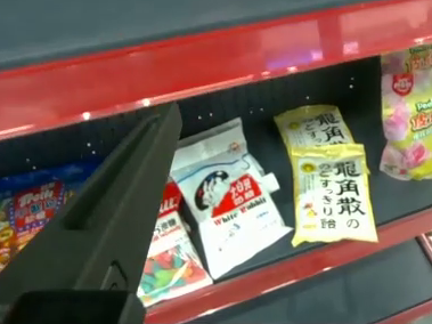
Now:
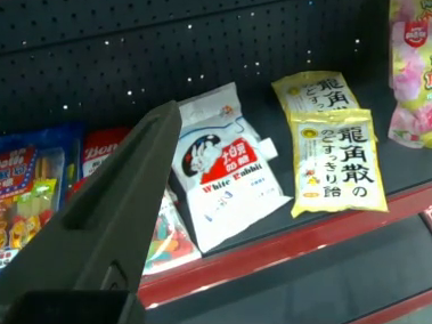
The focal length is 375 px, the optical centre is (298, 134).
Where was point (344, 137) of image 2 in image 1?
[340, 171]
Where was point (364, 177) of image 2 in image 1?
[356, 210]
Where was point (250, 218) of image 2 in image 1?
[255, 248]
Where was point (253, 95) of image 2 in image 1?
[257, 128]
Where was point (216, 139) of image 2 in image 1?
[224, 175]
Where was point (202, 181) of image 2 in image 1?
[213, 215]
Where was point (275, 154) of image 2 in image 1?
[277, 187]
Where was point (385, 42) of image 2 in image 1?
[378, 79]
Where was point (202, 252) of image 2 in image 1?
[213, 279]
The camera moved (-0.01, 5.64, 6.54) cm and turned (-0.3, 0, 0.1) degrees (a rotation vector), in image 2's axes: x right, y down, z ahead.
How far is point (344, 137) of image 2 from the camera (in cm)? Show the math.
In image 1: (340, 171)
Lens distortion: small
Corrected for the turn = (340, 171) rotated by (0.3, 0, -0.1) degrees = (340, 169)
Shift in y = 169 − 137 = 32 px
Pixels from centre = 169 − 134 = 35 px
Depth = (focal length × move down − pixels from centre × move ahead) / shift = (375 × 5.64 − 35 × 6.54) / 32 = (2115 − 228.9) / 32 = 1886.1 / 32 = 58.9 cm
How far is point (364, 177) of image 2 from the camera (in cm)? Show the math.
In image 1: (356, 210)
Lens distortion: small
Corrected for the turn = (356, 210) rotated by (0.3, 0, -0.1) degrees = (356, 208)
Shift in y = 208 − 177 = 31 px
Pixels from centre = 208 − 134 = 74 px
Depth = (focal length × move down − pixels from centre × move ahead) / shift = (375 × 5.64 − 74 × 6.54) / 31 = (2115 − 483.96) / 31 = 1631.04 / 31 = 52.6 cm
